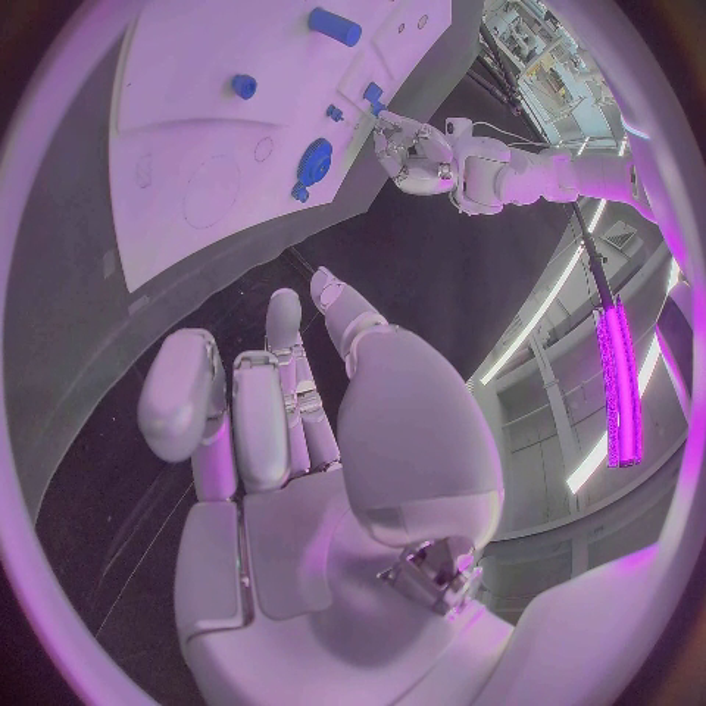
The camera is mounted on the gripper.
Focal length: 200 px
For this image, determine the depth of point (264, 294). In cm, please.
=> approximately 72.3 cm
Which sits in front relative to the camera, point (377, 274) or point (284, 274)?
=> point (284, 274)
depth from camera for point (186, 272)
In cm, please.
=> approximately 17.3 cm
